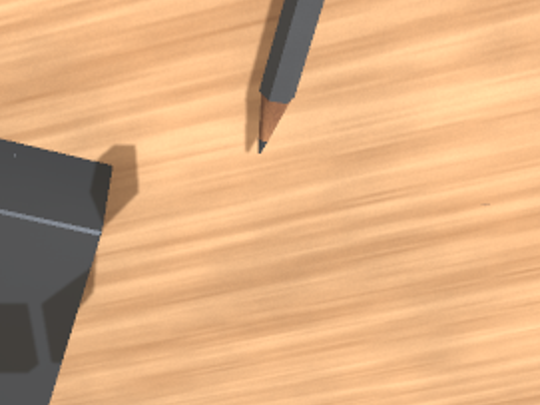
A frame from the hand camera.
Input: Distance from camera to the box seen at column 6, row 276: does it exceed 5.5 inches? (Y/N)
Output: Y
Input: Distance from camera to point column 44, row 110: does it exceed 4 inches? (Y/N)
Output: Y
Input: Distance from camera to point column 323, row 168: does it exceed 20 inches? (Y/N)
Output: N
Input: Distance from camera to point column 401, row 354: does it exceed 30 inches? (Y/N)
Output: N
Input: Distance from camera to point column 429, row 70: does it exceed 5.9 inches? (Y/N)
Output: Y
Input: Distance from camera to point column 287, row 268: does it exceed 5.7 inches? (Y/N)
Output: Y
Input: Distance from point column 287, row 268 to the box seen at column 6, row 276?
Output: 3.6 inches
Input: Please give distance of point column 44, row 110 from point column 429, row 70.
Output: 4.3 inches
